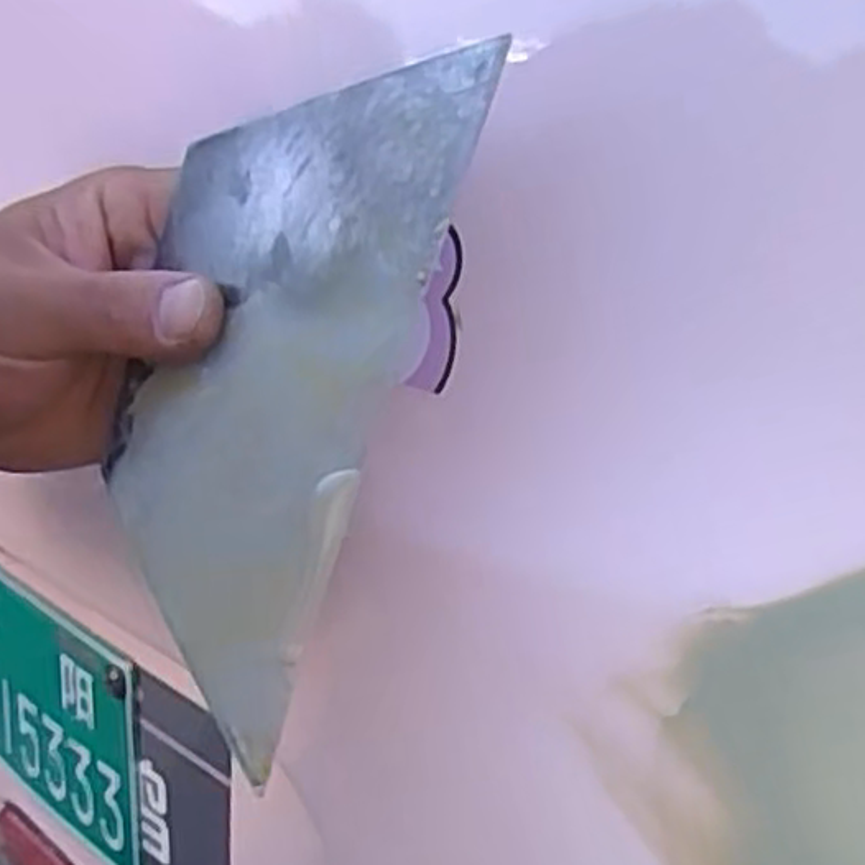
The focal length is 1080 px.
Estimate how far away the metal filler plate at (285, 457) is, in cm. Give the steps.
Edges: (483, 42), (256, 788)
Physical span ≈ 20.1 cm
Span in pixels = sqrt((483 - 256)^2 + (788 - 42)^2) = 780 px
Depth = focal length * physical span / span in pixels = 1080 * 20.1 / 780 = 27.8 cm
